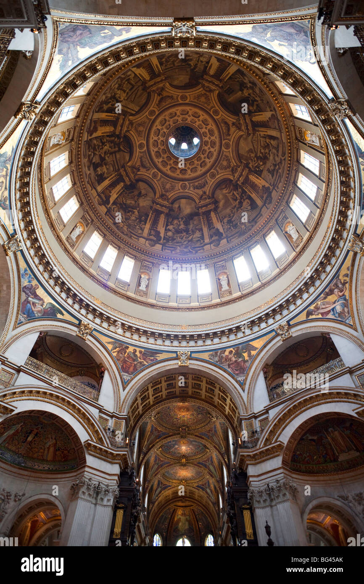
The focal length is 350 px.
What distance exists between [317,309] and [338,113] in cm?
958

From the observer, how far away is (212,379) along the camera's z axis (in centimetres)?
2061

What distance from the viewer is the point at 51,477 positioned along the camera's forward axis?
1554 cm

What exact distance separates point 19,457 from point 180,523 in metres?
31.8

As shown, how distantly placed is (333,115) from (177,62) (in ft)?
49.1

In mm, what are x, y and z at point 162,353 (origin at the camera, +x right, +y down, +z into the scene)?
(-1212, 3739, 21234)

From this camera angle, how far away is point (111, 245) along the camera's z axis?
25750 mm

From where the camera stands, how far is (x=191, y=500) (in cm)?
3781

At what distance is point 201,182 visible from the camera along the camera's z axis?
2961 centimetres

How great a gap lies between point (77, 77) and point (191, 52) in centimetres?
1228

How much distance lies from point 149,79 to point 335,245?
1726 centimetres

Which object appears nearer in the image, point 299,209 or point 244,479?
point 244,479

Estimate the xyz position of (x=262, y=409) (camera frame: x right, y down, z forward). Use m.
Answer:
(4.02, 5.83, 17.36)

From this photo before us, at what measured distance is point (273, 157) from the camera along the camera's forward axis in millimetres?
24625

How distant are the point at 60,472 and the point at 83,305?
852 centimetres

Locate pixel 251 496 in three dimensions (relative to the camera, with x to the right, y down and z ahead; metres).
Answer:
(3.04, 8.87, 15.17)

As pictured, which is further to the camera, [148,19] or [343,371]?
[343,371]

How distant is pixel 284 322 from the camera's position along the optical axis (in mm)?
19516

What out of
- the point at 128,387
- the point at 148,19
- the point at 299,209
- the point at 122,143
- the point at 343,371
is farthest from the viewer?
the point at 122,143

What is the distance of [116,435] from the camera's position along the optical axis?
1703cm

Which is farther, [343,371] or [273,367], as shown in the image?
[273,367]

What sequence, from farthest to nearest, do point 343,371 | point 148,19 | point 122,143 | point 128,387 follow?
point 122,143
point 128,387
point 343,371
point 148,19

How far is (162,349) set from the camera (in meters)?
21.4
